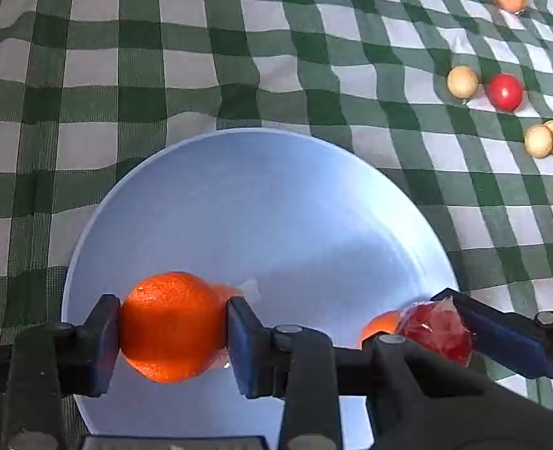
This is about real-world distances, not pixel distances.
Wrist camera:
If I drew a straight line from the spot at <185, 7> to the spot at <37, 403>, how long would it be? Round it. About 12 inches, straight-line.
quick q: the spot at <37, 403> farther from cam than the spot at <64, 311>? No.
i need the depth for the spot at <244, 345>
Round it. Approximately 4 inches.
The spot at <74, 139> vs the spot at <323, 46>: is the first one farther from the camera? No.
